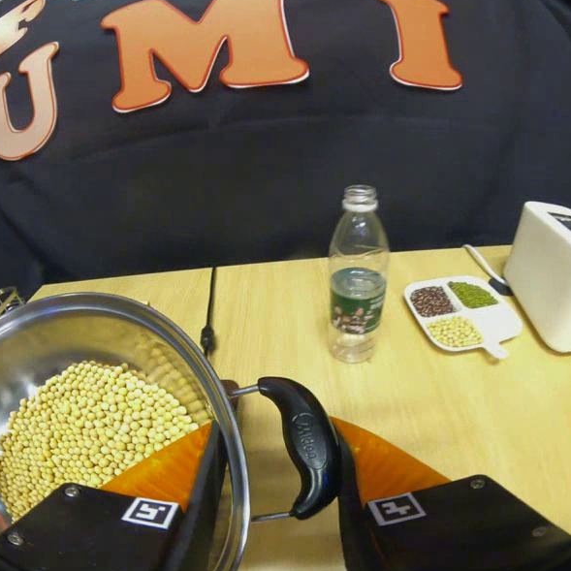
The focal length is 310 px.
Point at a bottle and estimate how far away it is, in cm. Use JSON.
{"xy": [359, 239], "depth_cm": 25.0}
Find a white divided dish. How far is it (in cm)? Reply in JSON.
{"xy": [496, 322], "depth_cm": 33.5}
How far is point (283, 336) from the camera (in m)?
0.395
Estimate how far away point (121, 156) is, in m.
0.466
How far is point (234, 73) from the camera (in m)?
0.391
